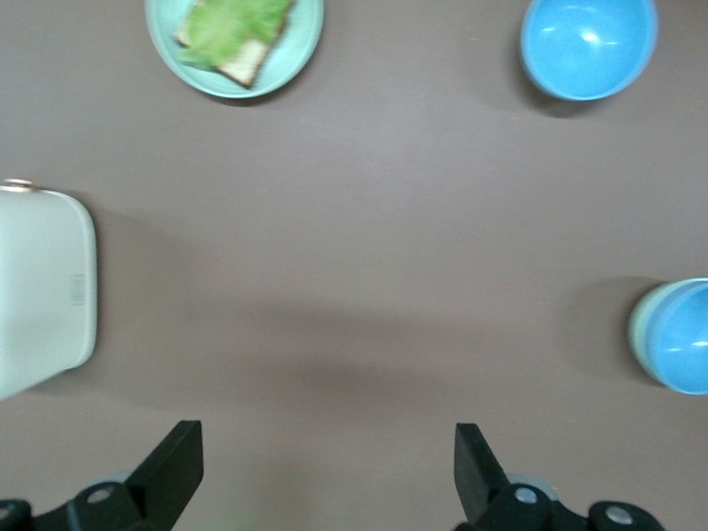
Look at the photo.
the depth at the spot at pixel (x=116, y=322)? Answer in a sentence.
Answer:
The camera sees the spot at pixel (x=116, y=322) at a depth of 57.1 cm.
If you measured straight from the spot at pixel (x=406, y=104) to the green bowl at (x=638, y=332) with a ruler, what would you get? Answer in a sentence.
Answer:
The distance from the spot at pixel (x=406, y=104) to the green bowl at (x=638, y=332) is 39.0 cm.
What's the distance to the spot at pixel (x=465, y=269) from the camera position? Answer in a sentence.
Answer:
The spot at pixel (x=465, y=269) appears at a camera distance of 54.0 cm.
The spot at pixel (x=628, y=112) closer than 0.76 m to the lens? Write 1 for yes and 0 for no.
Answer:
1
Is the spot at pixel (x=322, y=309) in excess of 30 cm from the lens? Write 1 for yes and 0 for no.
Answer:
1
